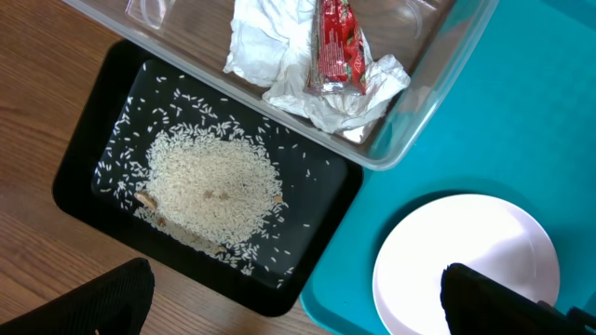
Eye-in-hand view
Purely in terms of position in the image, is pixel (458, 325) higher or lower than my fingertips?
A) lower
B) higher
A
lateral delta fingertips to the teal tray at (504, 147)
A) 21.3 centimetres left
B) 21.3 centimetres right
B
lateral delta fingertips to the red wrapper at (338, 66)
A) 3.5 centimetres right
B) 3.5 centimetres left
A
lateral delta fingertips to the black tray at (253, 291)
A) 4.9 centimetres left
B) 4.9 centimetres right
A
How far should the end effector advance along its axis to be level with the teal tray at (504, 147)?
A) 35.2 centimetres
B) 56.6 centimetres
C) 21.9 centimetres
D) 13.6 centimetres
C
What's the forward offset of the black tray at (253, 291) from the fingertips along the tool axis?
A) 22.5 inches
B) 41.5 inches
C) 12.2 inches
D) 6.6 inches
D
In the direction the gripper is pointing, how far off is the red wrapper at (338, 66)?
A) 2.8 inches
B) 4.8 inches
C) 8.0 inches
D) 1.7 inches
C
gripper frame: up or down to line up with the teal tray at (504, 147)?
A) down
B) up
A
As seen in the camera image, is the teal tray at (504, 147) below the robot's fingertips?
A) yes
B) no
B
